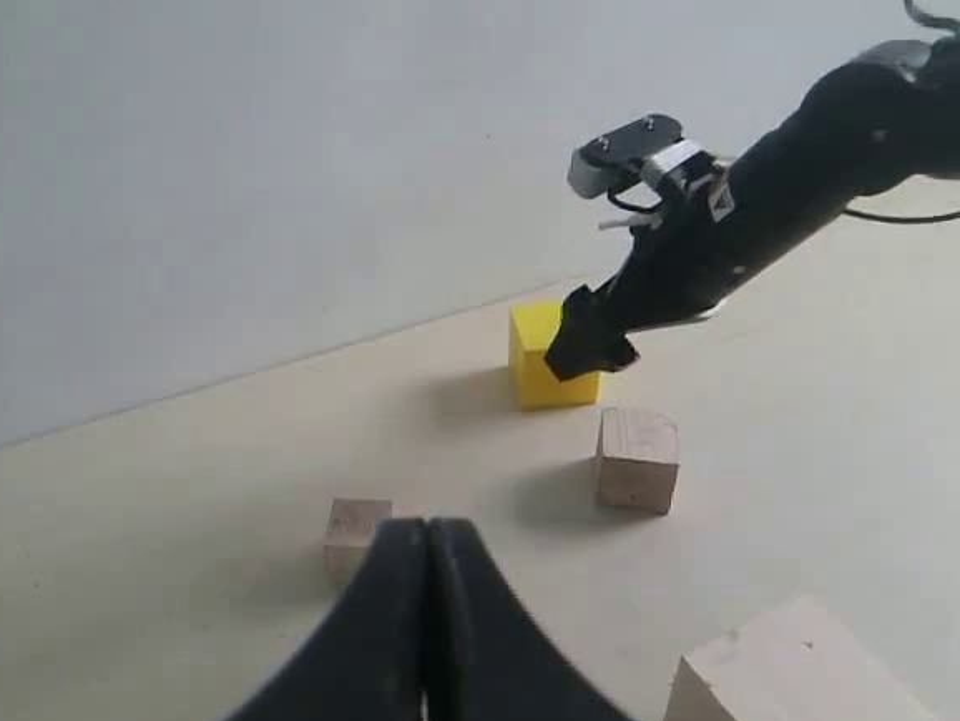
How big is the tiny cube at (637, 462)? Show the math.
Real span ≈ 6.7 cm
Opposite edges: (632, 508), (643, 410)
Span in the image = √((643 - 632)² + (508 - 410)²) = 99 px
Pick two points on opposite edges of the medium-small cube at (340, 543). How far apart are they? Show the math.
Real span ≈ 4.9 cm
Opposite edges: (325, 567), (368, 499)
Span in the image = √((368 - 325)² + (567 - 499)²) = 80 px
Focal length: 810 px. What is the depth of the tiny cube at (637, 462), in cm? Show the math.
Depth = focal length · real span / span in the image = 810 · 6.7 / 99 = 54.8 cm
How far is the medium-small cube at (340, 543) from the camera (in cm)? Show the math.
Depth = focal length · real span / span in the image = 810 · 4.9 / 80 = 49.6 cm
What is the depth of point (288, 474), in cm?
60.0
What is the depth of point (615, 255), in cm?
79.6
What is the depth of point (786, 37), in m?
0.731
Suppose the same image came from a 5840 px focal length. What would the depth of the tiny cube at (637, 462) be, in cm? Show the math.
Depth = focal length · real span / span in the image = 5840 · 6.7 / 99 = 395.2 cm
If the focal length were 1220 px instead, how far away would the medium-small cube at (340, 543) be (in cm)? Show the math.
Depth = focal length · real span / span in the image = 1220 · 4.9 / 80 = 74.7 cm
